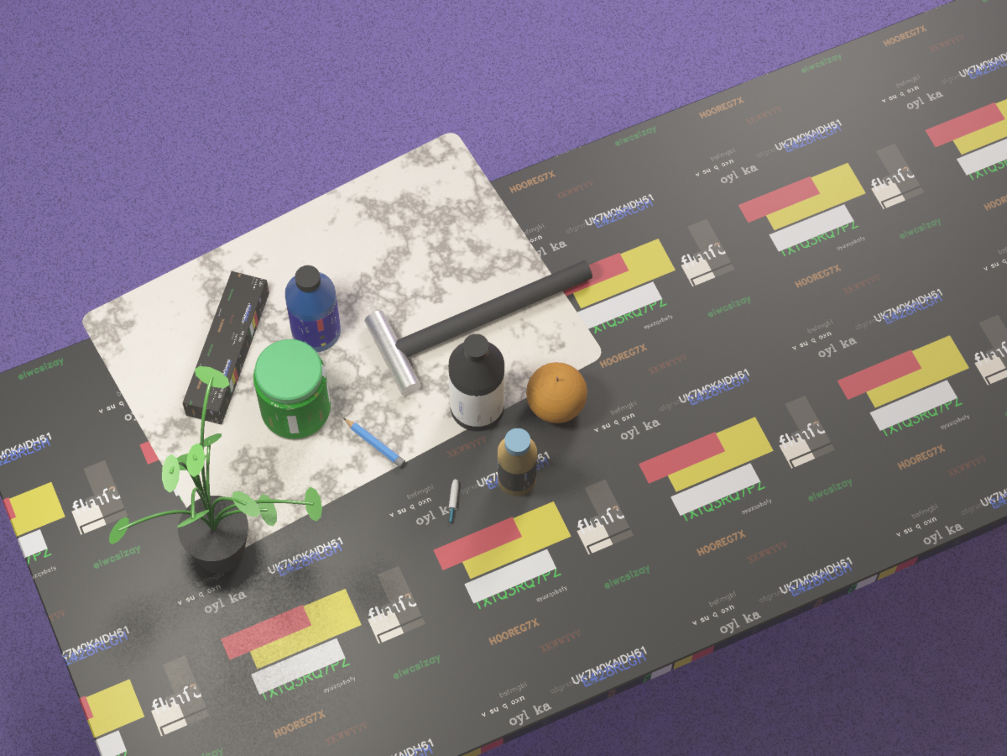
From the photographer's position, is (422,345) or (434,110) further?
(434,110)

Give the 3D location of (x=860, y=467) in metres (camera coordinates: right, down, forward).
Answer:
(0.433, 0.108, 2.811)

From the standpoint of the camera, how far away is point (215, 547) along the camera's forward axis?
8.815 ft

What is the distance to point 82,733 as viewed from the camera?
3.31 m

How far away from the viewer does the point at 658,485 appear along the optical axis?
9.188 feet

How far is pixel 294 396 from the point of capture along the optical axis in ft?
8.94

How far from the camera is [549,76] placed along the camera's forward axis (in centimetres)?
377.6

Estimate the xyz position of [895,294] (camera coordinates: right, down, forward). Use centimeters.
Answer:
(49.3, -10.5, 291.1)

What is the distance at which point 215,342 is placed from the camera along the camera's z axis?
283.8cm

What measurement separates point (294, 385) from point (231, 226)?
97.7 centimetres

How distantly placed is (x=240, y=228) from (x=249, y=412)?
867 millimetres

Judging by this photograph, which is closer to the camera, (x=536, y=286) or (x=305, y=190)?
(x=536, y=286)

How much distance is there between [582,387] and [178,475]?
57.7cm

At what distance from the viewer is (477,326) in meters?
2.88

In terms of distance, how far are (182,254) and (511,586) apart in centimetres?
111.8

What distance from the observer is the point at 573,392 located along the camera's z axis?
2784 millimetres

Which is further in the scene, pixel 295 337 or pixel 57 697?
pixel 57 697

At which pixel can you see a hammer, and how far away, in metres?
(462, 322), 2.866 metres
